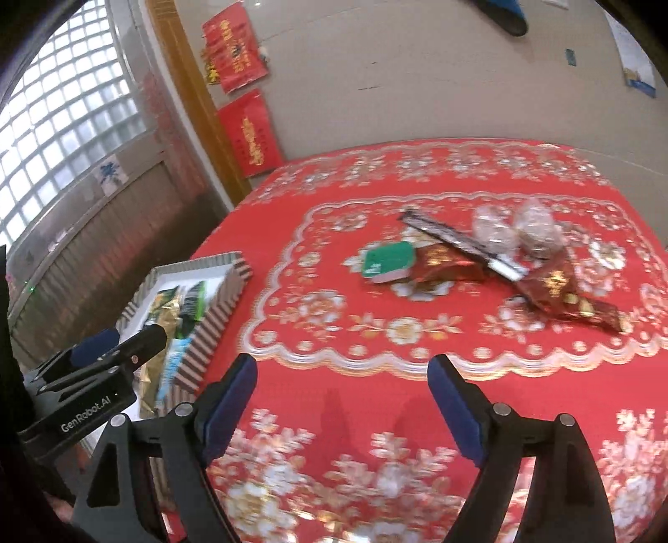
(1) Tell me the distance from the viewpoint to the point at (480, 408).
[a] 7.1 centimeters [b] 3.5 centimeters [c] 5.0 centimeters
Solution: [a] 7.1 centimeters
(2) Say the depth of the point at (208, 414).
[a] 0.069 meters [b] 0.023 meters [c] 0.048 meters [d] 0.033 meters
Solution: [a] 0.069 meters
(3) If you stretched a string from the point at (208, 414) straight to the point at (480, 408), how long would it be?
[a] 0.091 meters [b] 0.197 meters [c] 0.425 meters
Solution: [a] 0.091 meters
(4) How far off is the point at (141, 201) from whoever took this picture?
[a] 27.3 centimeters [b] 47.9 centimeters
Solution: [b] 47.9 centimeters
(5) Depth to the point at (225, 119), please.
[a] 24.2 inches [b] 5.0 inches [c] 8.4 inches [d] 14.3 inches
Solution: [a] 24.2 inches
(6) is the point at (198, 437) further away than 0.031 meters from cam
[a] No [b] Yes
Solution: [b] Yes
